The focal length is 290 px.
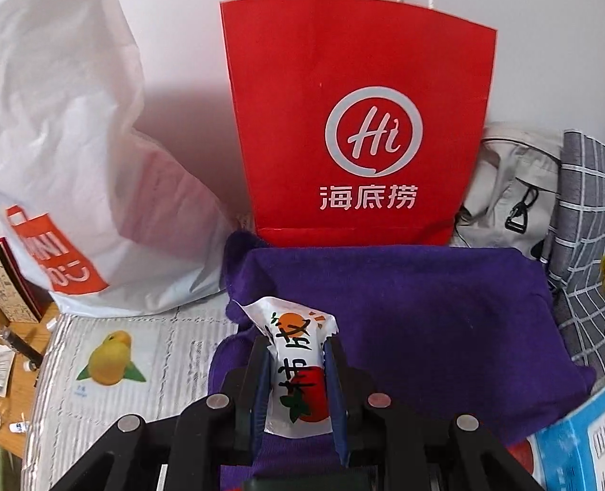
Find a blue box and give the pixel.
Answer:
(586, 469)

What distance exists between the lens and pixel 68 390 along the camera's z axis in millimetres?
206

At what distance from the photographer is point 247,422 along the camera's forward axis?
0.218ft

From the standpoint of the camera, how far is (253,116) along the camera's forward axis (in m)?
0.217

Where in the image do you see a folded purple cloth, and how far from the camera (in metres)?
[419, 321], 0.270 metres

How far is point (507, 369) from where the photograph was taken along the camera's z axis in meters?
0.218

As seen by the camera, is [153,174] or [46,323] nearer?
[153,174]

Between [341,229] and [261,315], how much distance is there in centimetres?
19.2

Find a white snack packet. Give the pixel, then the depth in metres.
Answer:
[296, 364], 0.104 metres

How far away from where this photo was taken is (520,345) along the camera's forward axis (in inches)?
9.19

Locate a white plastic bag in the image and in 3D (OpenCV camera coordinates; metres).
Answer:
[63, 155], at (-0.148, -0.061, 0.132)

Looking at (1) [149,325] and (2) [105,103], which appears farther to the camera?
(1) [149,325]

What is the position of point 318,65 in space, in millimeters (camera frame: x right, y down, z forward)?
(13, -135, 189)

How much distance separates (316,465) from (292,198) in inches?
8.89

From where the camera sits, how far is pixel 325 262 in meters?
0.298

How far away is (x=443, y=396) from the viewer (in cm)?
21.2

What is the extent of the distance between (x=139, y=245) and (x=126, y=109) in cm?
10.0

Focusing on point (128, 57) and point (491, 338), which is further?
point (491, 338)

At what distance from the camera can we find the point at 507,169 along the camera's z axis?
0.871ft

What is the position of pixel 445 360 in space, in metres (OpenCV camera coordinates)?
(0.136, 0.106, 0.238)

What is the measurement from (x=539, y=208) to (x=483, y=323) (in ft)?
0.547

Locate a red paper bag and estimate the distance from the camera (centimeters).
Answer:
[362,131], 22.7 centimeters
